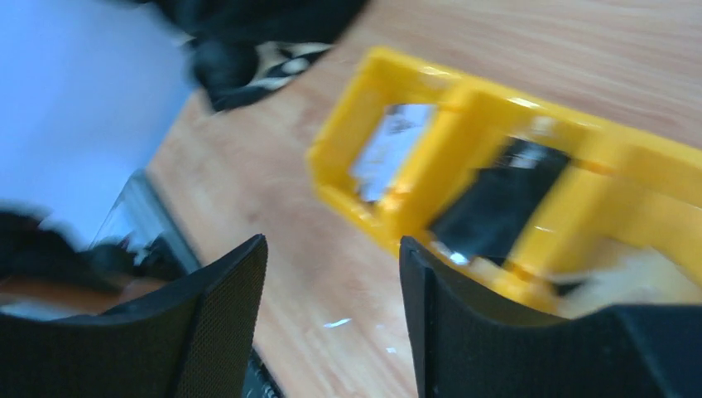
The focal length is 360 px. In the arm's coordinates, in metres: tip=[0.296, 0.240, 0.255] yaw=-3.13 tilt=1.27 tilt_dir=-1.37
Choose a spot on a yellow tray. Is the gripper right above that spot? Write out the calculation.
Yellow tray: at (625, 194)
Spot straight below the gripper: (470, 292)
Offset right in the image ≈ 0.136 m
Offset up in the image ≈ 0.070 m
Image right, in the arm's axes = (cos(yaw), sin(yaw)) = (cos(-3.13), sin(-3.13)) = (-1.000, -0.012)
Image up, in the arm's axes = (-sin(yaw), cos(yaw)) = (0.012, -1.000)
Move = offset right × image right + offset up × image up = 0.136 × (-1.000, -0.012) + 0.070 × (0.012, -1.000) = (-0.135, -0.072) m
New position = tip + move = (0.296, 0.240) + (-0.135, -0.072) = (0.161, 0.168) m
Length of the move = √((-0.135)² + (-0.072)²) = 0.153 m
Lined up (within 0.02 m)? 0.153 ≥ 0.02, so no
